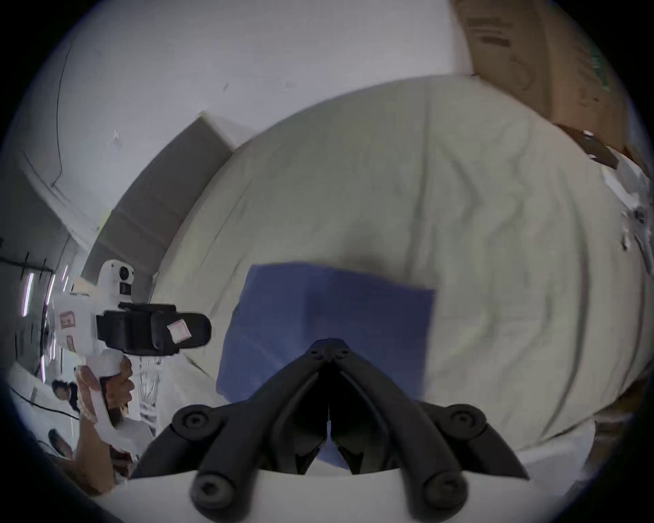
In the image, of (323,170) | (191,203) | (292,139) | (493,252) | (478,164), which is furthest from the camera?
(191,203)

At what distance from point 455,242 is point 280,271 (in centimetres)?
23.3

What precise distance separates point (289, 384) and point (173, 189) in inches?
42.92

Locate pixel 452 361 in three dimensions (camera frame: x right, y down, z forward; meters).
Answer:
(0.113, 0.089, 0.136)

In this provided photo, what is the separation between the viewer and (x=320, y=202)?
32.2 centimetres

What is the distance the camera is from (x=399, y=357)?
0.158 m

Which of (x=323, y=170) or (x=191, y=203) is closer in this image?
(x=323, y=170)

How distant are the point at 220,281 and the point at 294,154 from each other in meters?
0.395

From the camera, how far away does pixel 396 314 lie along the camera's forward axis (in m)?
0.178

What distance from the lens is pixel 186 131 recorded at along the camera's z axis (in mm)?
744

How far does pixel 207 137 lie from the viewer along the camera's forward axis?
875 millimetres

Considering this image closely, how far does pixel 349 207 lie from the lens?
0.933ft

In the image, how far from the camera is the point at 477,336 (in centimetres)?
13.4

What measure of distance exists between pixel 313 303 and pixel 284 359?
0.075 meters

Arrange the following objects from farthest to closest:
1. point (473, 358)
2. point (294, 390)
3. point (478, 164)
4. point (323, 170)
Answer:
point (323, 170) → point (478, 164) → point (473, 358) → point (294, 390)

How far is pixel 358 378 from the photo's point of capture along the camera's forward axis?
2.46 inches

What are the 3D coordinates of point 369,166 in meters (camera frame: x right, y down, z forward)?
(0.076, -0.172, 0.317)

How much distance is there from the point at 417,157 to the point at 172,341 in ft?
1.372

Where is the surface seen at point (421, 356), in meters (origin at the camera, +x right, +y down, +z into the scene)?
(0.087, 0.087, 0.150)

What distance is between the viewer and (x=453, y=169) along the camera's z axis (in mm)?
233

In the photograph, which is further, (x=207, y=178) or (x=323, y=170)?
(x=207, y=178)

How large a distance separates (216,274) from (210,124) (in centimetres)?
115.7

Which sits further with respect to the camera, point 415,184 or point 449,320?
point 415,184
